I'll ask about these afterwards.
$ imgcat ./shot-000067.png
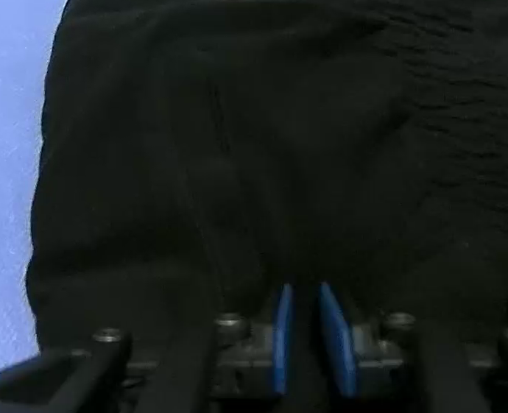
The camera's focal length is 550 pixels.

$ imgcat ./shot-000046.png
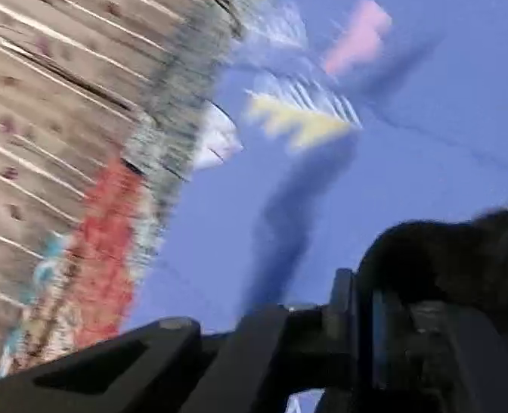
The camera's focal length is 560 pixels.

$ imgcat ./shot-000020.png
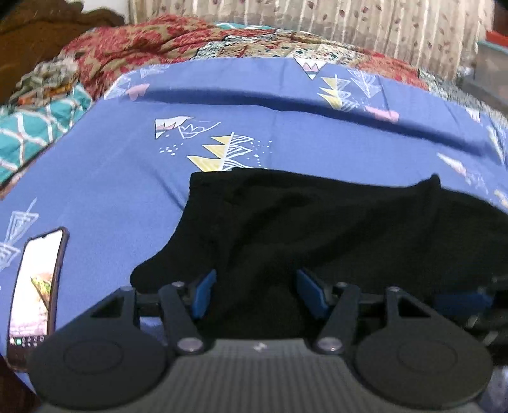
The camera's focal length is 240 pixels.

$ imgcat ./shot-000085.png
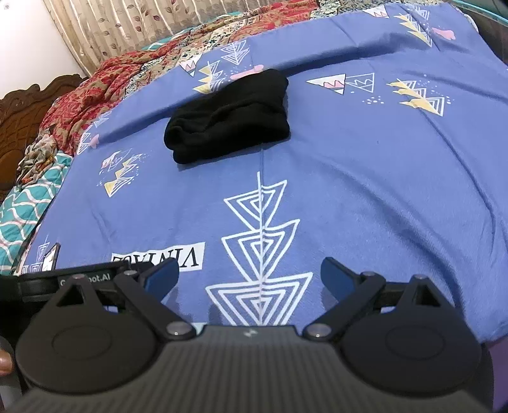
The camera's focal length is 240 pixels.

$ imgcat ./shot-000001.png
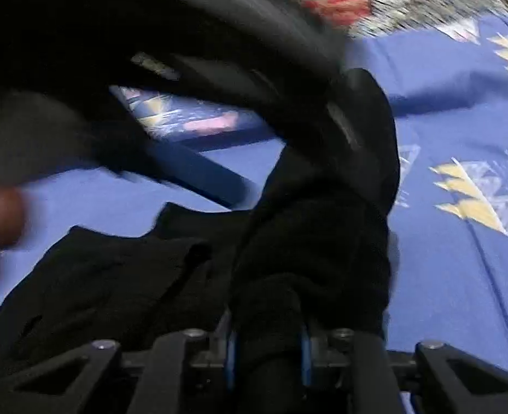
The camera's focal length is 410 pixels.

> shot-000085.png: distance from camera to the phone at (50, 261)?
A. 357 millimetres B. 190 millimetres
A
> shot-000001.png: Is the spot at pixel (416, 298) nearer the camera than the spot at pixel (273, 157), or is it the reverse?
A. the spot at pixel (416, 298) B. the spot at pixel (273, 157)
A
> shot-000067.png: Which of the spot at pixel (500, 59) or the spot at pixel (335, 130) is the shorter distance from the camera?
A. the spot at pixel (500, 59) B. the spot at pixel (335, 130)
B
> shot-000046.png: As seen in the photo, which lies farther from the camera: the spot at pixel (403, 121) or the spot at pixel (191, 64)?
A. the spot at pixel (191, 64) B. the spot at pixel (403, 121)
A
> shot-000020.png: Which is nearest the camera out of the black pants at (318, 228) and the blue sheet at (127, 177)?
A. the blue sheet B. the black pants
B
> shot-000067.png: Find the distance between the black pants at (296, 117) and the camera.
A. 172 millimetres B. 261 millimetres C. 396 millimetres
A
